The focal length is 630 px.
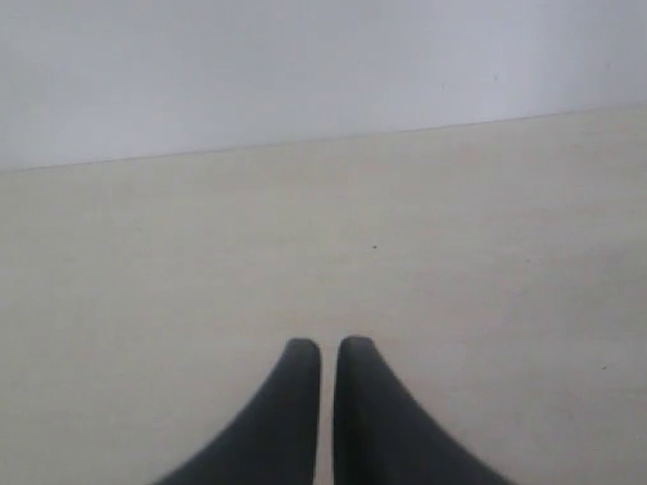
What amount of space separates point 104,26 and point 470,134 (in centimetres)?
36.4

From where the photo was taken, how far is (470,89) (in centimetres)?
62.6

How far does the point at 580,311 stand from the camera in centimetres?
40.2

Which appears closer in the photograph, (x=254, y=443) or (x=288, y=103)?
(x=254, y=443)

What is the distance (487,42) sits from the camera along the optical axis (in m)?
0.599

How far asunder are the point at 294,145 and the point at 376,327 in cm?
30.5

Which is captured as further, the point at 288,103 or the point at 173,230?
the point at 288,103

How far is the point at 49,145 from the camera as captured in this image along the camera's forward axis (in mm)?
653

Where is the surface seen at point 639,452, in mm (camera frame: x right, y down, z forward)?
(155, 103, 310)

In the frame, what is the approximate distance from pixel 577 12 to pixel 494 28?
2.99 inches

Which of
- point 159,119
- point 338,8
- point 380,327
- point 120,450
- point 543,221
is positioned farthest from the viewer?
point 159,119

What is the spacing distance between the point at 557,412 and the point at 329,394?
26.4cm

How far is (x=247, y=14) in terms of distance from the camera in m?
0.577

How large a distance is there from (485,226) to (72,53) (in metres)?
0.408

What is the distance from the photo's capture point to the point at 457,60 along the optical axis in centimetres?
60.8

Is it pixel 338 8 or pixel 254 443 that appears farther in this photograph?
pixel 338 8

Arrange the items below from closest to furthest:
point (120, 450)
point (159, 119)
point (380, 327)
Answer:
point (120, 450) → point (380, 327) → point (159, 119)

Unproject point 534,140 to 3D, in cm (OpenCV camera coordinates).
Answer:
(20.7, -10.0, 61.6)

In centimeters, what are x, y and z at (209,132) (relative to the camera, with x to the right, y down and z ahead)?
(-11.6, -11.2, 64.8)

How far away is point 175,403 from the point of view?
375mm

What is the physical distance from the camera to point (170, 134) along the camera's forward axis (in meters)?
0.648

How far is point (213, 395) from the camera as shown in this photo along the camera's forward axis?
37.6 cm

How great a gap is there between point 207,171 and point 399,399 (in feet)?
1.859
